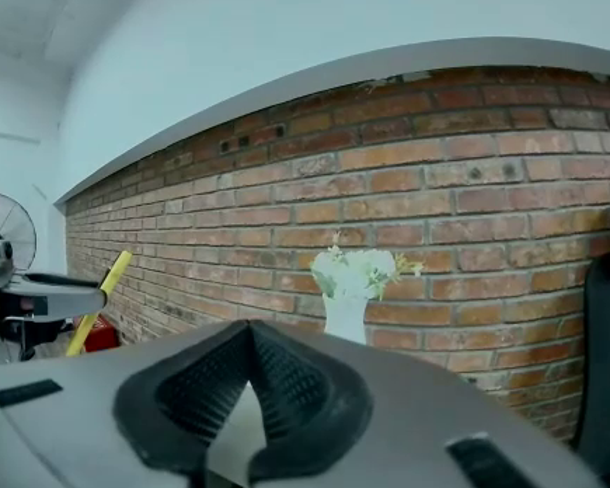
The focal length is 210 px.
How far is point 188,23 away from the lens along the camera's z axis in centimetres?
40.3

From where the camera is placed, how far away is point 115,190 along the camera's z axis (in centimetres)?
81.9

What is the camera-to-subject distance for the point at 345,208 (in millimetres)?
481

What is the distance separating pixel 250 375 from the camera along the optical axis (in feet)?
0.353

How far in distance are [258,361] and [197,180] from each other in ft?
2.190

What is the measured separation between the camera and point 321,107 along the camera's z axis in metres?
0.467

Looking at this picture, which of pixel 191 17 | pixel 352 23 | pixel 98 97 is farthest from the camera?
pixel 98 97

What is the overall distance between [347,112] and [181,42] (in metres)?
0.598

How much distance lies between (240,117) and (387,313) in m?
0.650

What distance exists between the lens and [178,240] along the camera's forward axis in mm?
664

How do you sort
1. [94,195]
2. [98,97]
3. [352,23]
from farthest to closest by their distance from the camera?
1. [94,195]
2. [98,97]
3. [352,23]

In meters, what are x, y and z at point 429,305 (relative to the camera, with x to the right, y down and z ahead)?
(0.268, 0.133, 0.443)

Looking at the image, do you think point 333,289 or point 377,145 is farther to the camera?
point 377,145

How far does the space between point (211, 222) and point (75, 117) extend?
1.720 m

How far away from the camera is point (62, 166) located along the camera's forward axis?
956 millimetres

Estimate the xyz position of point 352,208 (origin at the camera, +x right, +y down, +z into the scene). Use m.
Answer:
(0.108, -0.078, 0.476)

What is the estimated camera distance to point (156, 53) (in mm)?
464

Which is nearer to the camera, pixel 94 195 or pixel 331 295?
pixel 331 295

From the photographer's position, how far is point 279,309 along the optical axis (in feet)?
1.823

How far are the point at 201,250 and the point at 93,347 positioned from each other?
1.018 meters

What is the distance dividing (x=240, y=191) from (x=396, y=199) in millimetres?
399

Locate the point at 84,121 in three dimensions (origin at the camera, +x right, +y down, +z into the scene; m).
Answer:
(-1.376, -0.752, 0.739)

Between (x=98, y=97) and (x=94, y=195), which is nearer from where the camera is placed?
(x=98, y=97)
